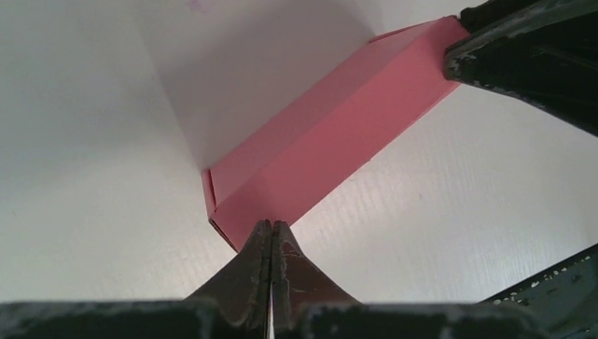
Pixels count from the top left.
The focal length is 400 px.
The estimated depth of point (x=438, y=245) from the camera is 28 cm.
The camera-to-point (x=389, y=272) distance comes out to 28 cm.
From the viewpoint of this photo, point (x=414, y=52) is 16 cm away.
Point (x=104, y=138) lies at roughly 21 cm from the camera.
